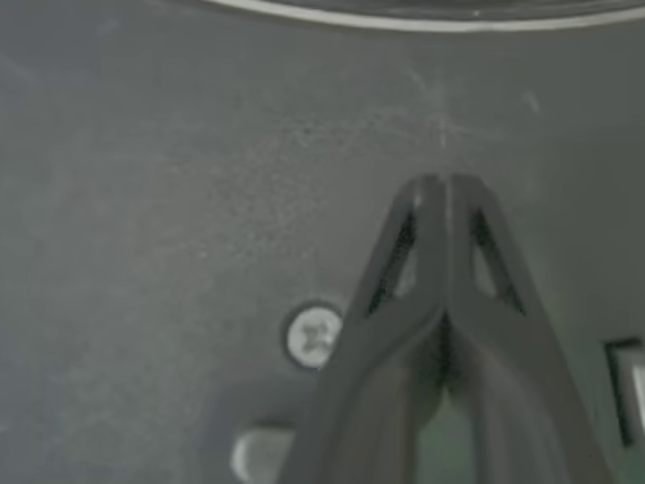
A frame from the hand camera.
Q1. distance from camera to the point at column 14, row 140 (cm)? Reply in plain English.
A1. Depth: 14.0 centimeters.

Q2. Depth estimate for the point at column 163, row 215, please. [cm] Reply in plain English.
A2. Looks like 13.4 centimeters.

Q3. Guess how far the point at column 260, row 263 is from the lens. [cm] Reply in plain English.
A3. Estimated at 13.0 centimeters.

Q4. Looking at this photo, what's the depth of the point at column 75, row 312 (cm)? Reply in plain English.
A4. Close to 12.7 centimeters.

